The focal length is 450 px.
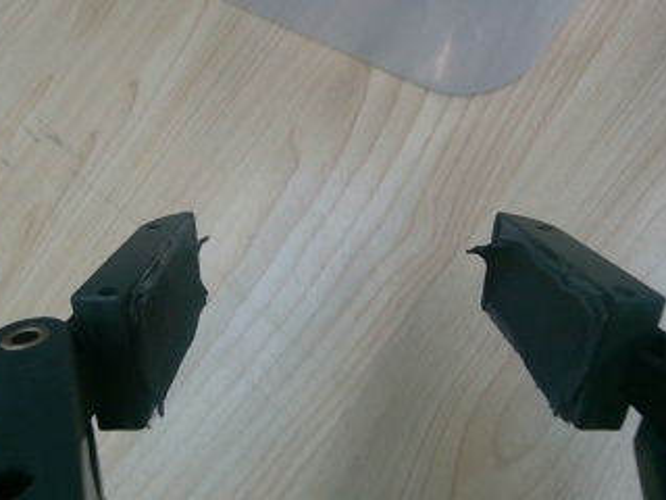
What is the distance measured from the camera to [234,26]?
21.8 cm

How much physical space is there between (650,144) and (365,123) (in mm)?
97

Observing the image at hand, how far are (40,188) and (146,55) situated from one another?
8.7 centimetres

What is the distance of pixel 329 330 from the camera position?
16.0 cm

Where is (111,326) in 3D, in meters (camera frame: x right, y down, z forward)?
(-0.035, 0.012, 0.070)

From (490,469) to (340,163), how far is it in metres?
0.117

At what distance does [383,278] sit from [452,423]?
5.2cm

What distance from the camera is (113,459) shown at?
165mm

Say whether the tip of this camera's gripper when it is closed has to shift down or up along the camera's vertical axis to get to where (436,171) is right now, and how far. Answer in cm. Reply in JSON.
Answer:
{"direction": "up", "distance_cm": 3.1}

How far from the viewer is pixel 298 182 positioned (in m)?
0.181

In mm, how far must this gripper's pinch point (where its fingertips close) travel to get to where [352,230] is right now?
58

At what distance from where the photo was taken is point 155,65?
224mm

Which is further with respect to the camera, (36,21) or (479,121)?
(36,21)

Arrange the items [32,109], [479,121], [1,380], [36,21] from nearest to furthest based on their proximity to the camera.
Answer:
1. [1,380]
2. [479,121]
3. [32,109]
4. [36,21]

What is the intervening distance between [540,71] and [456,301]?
0.299 ft

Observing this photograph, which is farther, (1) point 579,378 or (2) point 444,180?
(2) point 444,180

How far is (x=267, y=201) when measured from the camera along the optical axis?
18.3 centimetres

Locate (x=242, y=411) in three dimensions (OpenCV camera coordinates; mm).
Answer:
(-32, 57, 159)

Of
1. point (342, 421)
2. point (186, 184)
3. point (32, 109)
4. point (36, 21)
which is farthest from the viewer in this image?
point (36, 21)

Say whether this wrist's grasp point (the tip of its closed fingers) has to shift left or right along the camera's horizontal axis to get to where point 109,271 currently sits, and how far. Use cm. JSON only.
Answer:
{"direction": "left", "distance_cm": 4.3}

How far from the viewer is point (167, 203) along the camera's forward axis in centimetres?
19.5

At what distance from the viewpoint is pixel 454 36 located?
183 millimetres

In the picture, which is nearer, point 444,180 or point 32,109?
point 444,180

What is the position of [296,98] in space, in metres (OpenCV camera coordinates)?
(-0.016, -0.065, 0.194)

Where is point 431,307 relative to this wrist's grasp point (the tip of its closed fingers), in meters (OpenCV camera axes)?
(0.029, 0.017, 0.042)

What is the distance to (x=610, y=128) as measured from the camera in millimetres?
157

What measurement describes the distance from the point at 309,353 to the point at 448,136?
0.095 metres
